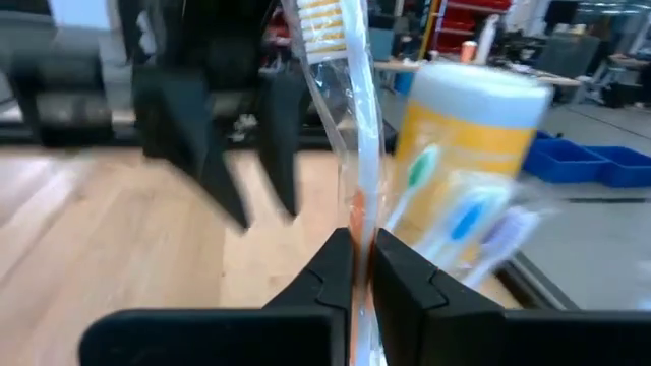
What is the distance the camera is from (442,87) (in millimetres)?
248

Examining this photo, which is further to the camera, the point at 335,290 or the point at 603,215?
the point at 603,215

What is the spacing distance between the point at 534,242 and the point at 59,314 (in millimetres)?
2150

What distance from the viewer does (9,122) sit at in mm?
534

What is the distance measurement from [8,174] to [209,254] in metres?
0.329

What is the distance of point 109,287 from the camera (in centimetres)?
30.1

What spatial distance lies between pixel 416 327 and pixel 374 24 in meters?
2.231

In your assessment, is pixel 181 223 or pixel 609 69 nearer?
pixel 181 223

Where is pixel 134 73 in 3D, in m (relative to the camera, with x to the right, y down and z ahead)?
(-0.091, -0.052, 0.154)

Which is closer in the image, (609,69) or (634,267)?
(634,267)

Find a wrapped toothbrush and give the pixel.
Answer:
[341,97]

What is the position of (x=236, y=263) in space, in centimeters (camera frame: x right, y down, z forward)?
(-9.5, 8.4, 34.5)

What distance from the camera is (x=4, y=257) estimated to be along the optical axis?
1.039 ft

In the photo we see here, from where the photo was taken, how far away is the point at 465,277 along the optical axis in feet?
0.616

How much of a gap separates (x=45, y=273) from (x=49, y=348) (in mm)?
89

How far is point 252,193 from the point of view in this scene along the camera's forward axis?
1.529 ft

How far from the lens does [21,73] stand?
0.138 m

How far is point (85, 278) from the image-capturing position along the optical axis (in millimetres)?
307
